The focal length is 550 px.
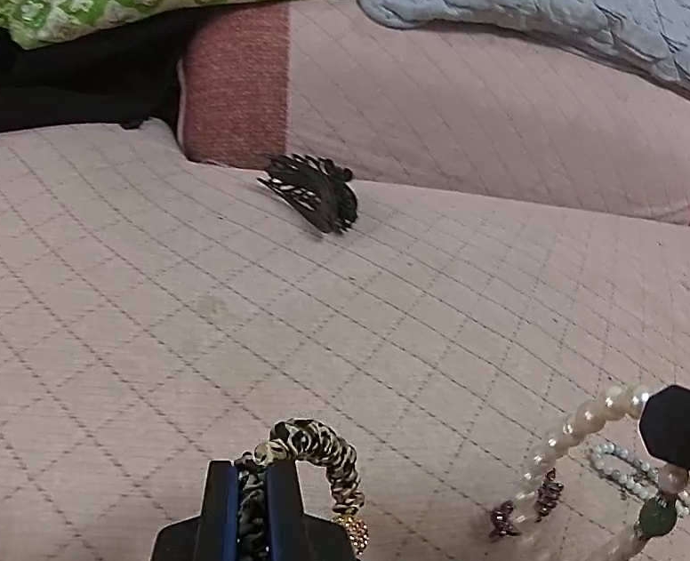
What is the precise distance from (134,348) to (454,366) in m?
0.18

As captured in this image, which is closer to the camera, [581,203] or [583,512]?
[583,512]

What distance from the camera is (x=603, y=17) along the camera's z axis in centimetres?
58.4

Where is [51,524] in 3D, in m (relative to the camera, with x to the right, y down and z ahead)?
(-0.114, 0.096, 0.177)

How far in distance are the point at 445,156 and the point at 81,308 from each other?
42.9 centimetres

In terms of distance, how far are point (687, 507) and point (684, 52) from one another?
26.20 inches

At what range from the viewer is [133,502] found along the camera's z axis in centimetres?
19.8

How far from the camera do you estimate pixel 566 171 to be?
63.6 cm

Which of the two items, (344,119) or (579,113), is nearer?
(344,119)

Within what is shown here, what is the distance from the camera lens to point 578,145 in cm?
62.7

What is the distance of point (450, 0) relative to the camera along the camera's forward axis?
531 millimetres

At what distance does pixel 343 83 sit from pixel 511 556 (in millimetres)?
460

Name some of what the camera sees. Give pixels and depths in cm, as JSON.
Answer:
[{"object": "pink bolster", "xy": [436, 116], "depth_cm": 57.0}, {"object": "leopard-print scrunchie", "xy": [316, 453], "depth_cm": 13.6}]

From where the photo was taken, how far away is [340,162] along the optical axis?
56.9 cm

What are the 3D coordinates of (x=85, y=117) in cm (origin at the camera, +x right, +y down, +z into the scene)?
(-26.1, -17.6, 50.5)

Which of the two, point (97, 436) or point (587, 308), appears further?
point (587, 308)

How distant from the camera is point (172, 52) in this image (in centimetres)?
52.9

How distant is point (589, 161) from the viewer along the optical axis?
63.9 cm
